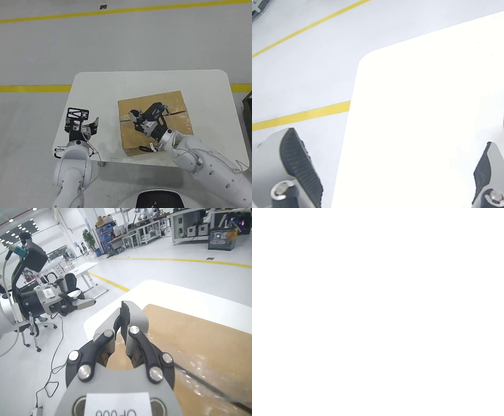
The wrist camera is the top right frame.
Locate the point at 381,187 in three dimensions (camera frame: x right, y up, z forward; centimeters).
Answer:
(0.6, -18.2, 38.4)

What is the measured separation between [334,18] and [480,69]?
7.352ft

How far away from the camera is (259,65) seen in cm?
267.2

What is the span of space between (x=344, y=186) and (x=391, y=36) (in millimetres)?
1482

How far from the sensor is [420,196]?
334 millimetres

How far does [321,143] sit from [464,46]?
1194 millimetres

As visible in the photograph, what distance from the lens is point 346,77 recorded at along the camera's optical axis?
1665mm

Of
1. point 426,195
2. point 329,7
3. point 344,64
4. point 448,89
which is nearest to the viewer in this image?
point 426,195

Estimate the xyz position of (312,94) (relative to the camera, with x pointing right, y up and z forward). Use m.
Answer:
(-0.606, 0.085, 1.770)

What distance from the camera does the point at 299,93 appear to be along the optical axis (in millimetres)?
1869

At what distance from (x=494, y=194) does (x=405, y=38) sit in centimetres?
159.7

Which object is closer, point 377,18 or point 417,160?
point 417,160

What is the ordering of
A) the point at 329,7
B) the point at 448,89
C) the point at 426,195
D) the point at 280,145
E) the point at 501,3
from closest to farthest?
the point at 280,145, the point at 426,195, the point at 448,89, the point at 501,3, the point at 329,7

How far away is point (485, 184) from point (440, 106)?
1.142 feet

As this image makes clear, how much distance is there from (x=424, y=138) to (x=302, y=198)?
1.138 feet

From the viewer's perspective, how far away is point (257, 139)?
1.799 metres

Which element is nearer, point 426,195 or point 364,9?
point 426,195

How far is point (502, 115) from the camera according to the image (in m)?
0.345

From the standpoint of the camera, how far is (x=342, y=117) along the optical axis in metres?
1.421

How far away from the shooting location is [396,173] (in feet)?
1.263

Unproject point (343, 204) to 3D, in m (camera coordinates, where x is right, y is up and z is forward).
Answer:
(-0.082, -0.233, 0.403)

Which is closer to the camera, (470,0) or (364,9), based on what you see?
(470,0)

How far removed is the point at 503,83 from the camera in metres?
0.379
